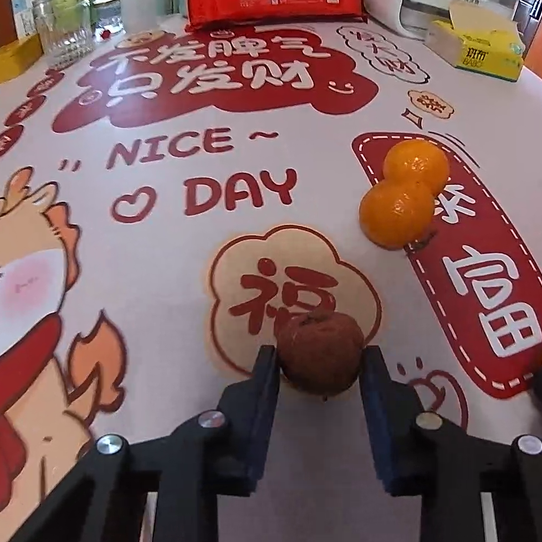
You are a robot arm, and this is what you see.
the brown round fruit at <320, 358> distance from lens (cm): 10.3
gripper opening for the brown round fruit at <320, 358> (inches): 1.1
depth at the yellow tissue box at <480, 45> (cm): 36.3
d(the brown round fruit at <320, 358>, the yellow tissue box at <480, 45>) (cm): 49.3
